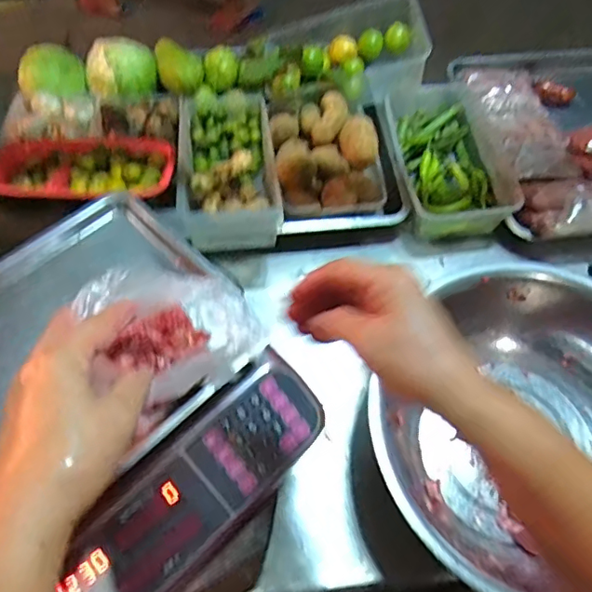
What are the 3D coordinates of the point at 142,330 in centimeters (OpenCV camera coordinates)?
(-12.9, 2.9, 45.4)

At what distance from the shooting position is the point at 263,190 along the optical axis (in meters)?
0.80

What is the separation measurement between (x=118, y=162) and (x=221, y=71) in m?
0.28

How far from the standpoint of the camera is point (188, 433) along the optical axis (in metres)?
0.49

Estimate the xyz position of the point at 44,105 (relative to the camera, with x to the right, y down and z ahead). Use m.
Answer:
(-0.373, -0.282, 0.800)

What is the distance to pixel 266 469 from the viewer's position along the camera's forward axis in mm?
514

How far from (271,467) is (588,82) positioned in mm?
985

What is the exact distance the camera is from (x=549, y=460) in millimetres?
303

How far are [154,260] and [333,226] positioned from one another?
293 mm

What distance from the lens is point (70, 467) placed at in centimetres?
24.6

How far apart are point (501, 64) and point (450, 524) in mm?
798

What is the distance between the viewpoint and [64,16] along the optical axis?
212.9 centimetres

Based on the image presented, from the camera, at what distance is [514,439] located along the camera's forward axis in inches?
12.13

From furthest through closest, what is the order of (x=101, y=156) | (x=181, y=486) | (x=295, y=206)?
(x=295, y=206)
(x=101, y=156)
(x=181, y=486)

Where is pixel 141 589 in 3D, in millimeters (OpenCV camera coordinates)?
(-130, 248, 456)

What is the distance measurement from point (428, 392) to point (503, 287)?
40.4 cm

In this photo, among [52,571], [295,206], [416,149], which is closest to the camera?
[52,571]

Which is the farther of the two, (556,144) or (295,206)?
(556,144)

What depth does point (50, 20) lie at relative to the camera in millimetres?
2116

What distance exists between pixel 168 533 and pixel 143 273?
24.7cm

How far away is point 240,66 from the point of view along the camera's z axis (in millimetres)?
881

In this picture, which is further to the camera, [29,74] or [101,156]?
[29,74]

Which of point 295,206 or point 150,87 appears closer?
point 295,206
